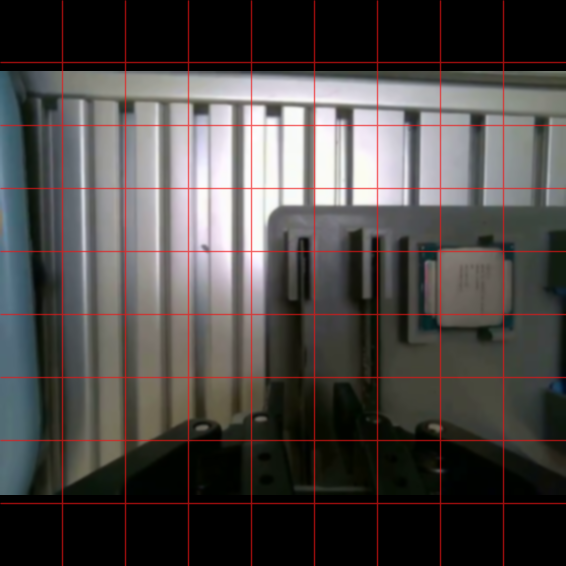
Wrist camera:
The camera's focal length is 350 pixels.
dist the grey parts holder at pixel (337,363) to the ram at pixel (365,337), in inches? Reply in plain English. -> 0.9 inches or so.
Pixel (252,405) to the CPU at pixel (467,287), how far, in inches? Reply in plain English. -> I get 5.3 inches.
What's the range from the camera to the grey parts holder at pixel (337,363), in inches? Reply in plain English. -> Approximately 7.6 inches.
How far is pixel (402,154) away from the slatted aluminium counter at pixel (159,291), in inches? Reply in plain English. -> Around 6.3 inches, point to point.
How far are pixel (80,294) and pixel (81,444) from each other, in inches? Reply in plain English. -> ~3.4 inches
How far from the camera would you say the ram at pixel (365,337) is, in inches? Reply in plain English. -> It's 7.4 inches away.
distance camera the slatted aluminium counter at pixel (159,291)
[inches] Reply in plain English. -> Around 7.7 inches.
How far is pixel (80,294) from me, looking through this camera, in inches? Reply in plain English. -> Estimated at 7.6 inches.
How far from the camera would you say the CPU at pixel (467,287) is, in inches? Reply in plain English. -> Roughly 7.2 inches.
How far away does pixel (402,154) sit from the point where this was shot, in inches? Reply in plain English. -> 7.9 inches, roughly.
